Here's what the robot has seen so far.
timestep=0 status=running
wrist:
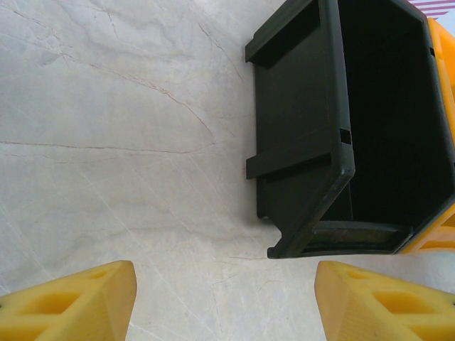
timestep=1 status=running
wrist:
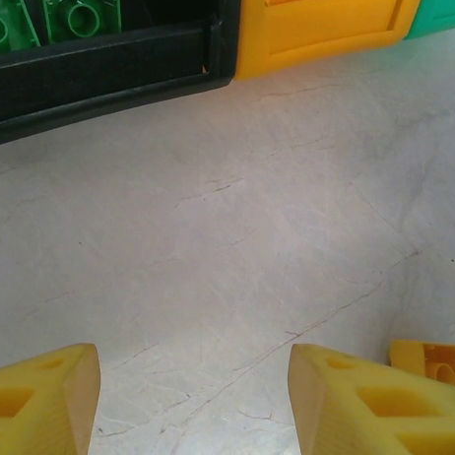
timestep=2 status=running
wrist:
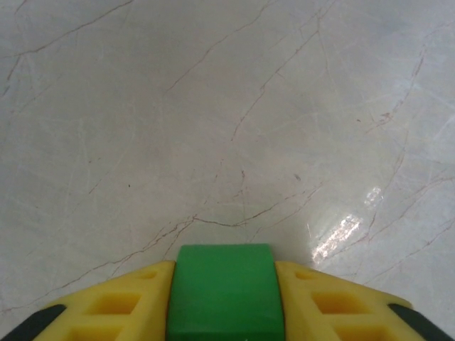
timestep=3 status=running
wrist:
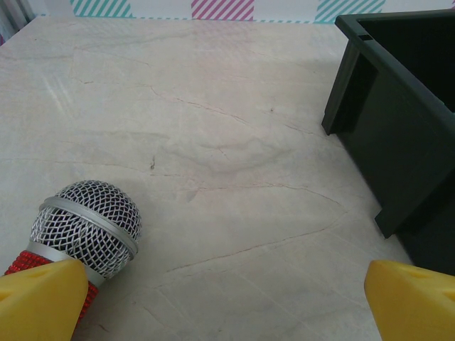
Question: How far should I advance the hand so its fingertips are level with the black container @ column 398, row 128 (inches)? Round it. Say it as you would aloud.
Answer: Three inches.

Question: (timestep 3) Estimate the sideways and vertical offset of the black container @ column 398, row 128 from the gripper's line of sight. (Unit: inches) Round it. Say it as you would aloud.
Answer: Four inches right, one inch up.

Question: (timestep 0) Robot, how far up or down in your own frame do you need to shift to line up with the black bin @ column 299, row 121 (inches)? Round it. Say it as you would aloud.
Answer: One inch up.

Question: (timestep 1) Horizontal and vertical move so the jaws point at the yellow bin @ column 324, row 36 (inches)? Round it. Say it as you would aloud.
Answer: Three inches right, three inches up.

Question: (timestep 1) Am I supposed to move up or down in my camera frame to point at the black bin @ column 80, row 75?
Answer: Up.

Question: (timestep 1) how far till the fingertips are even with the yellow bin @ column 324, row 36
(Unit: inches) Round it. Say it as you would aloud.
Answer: Five inches.

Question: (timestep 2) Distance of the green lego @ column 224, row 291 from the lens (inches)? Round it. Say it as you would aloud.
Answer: Three inches.

